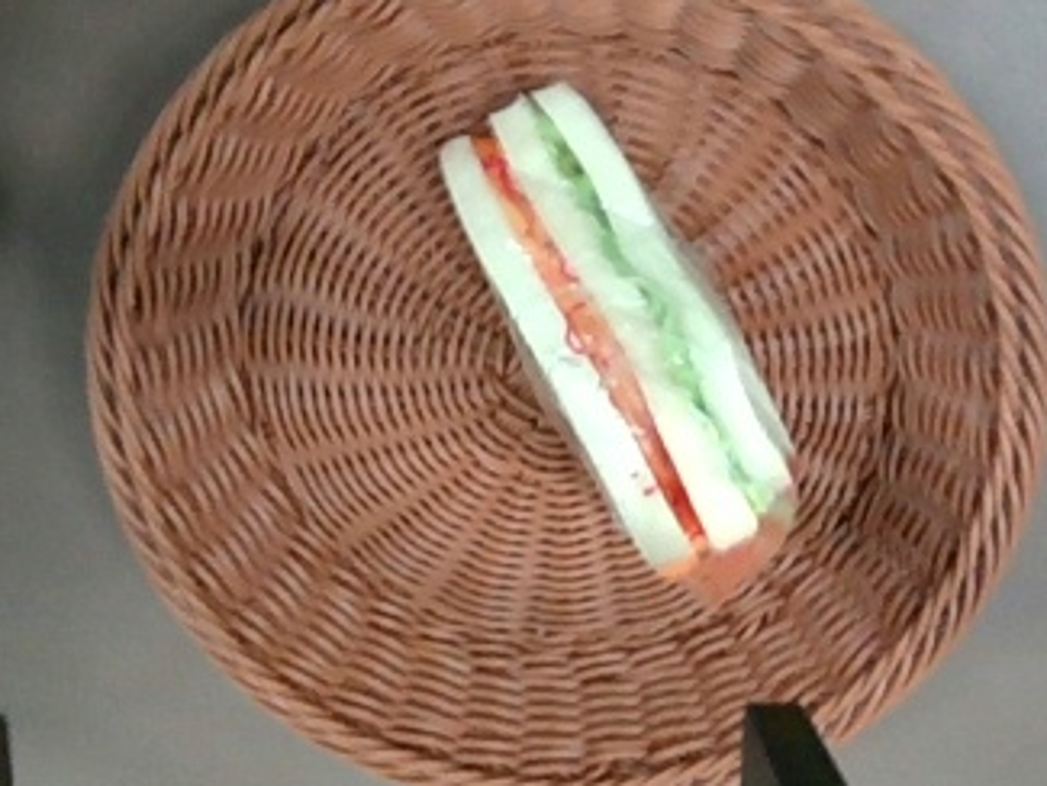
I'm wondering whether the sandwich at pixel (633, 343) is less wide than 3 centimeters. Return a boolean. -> false
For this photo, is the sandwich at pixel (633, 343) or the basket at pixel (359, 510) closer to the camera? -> sandwich
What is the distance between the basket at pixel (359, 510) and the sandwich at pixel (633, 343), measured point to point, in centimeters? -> 15.8
